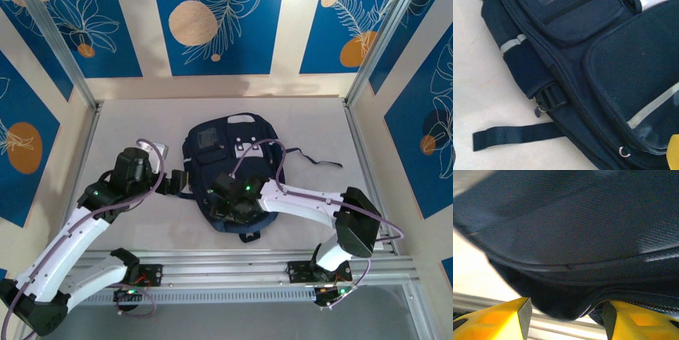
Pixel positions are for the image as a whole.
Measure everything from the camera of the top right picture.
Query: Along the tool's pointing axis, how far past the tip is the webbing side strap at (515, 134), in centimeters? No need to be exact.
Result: Around 17 centimeters.
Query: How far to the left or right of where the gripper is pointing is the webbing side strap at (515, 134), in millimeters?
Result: 63 millimeters left.
